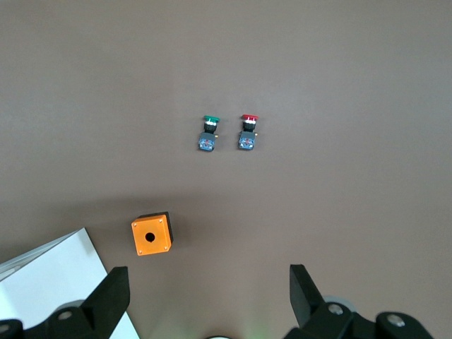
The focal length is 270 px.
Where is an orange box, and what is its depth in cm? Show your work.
Location: (151, 229)
Opposite edges: (133, 237), (171, 230)
Size in pixels = √((171 − 133)² + (237 − 230)²) = 39 px
Actual size ≈ 8.4 cm
Distance from the camera = focal length × actual size / size in pixels = 270 × 8.4 / 39 = 58.2 cm
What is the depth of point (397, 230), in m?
0.679
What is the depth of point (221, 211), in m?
0.669
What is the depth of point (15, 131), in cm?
64.1
